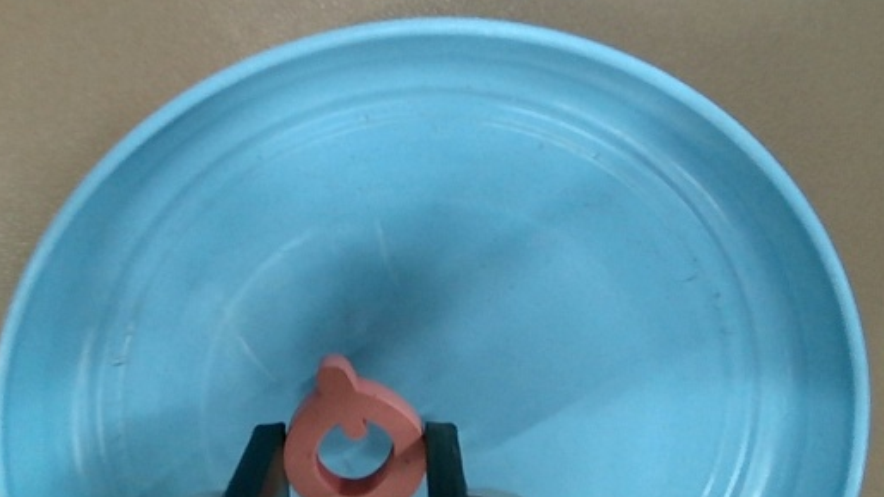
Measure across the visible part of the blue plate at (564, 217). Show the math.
Actual span ≈ 17.9 cm
Opposite edges: (29, 263), (864, 347)
Span in pixels = √((864 − 29)² + (347 − 263)²) = 839 px
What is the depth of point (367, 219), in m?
0.159
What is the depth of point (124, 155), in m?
0.131
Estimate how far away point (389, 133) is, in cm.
15.3
